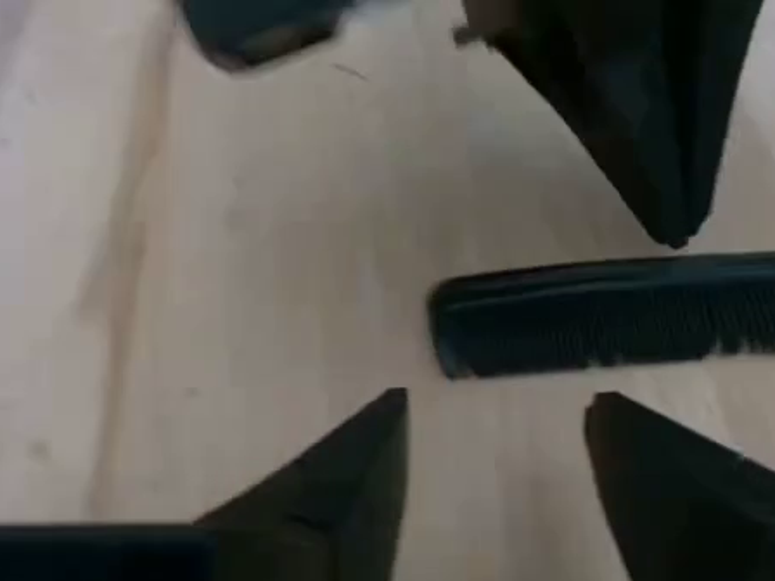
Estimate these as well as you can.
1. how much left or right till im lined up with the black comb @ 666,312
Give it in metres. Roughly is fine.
0.05 meters right
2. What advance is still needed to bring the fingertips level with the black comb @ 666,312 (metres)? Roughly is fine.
0.04 meters
